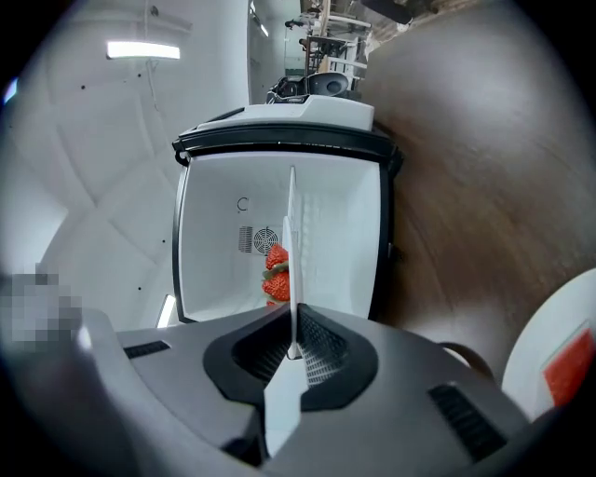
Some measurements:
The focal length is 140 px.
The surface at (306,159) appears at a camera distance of 264 millimetres.
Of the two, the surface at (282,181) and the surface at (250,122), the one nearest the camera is the surface at (250,122).
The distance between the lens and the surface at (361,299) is 284 millimetres.
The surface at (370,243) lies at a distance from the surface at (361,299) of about 126 millimetres.
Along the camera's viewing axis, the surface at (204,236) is 345 millimetres out.
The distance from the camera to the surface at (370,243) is 272 millimetres.
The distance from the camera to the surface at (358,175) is 300 millimetres.
